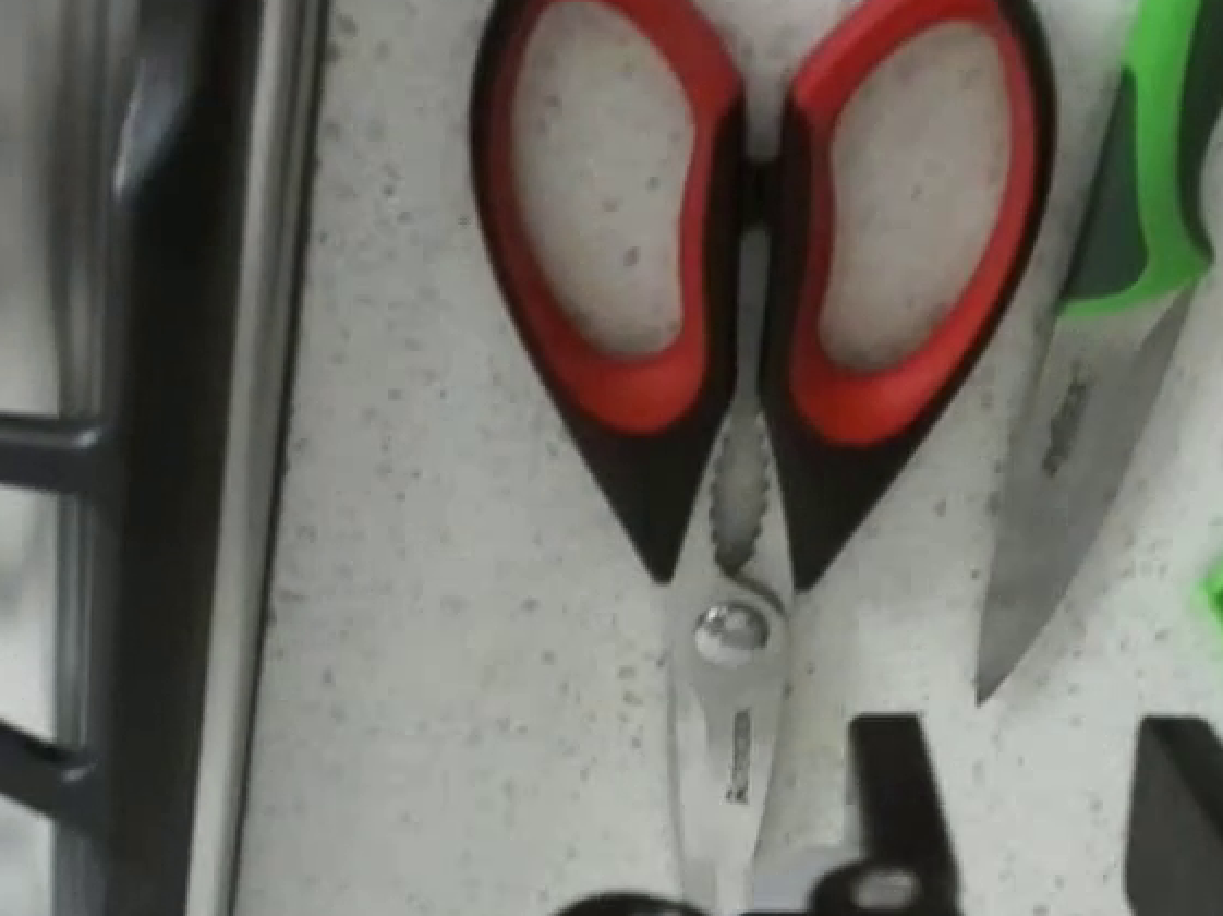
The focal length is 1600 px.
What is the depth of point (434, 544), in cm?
30.4
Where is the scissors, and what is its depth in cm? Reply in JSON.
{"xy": [733, 531], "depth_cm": 29.8}
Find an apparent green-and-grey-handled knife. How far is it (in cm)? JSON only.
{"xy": [1062, 448], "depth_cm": 28.7}
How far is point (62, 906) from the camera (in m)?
0.312
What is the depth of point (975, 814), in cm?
34.1
